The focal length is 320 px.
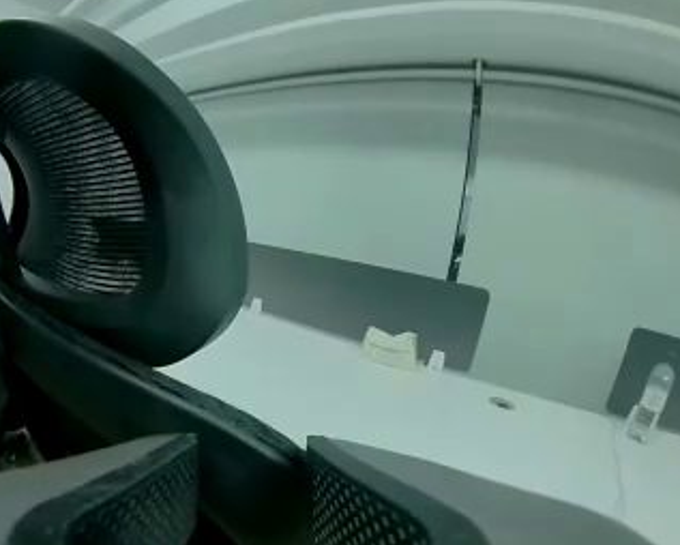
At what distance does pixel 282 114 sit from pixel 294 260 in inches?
29.70

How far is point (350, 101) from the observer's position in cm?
127.0

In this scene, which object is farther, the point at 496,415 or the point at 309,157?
the point at 309,157

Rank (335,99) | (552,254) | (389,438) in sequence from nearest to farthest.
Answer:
(389,438)
(552,254)
(335,99)

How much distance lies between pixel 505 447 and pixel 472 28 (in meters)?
1.186

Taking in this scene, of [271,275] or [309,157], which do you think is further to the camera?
[309,157]

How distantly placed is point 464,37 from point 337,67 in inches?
20.27

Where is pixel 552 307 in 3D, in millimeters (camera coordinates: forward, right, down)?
(1069, 731, 113)

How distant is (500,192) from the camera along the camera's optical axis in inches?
43.73

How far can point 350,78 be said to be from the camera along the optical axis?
1.248 m

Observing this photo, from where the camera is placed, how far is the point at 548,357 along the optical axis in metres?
1.077

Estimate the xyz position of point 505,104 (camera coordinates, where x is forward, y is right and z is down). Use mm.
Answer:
(1078, 605, -585)

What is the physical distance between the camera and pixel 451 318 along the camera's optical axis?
2.924ft

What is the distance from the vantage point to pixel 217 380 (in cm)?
60.2

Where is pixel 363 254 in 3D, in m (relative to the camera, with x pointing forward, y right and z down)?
(1.294, 0.094, -0.072)

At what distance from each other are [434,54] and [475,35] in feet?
0.558

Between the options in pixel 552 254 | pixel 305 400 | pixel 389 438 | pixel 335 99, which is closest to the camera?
pixel 389 438

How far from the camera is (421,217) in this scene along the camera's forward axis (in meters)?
1.210

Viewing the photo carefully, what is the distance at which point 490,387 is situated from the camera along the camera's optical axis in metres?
0.857

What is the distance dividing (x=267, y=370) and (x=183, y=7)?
1562mm

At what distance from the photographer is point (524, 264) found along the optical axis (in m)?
1.097

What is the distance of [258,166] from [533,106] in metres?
1.130

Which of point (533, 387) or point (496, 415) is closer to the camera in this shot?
point (496, 415)
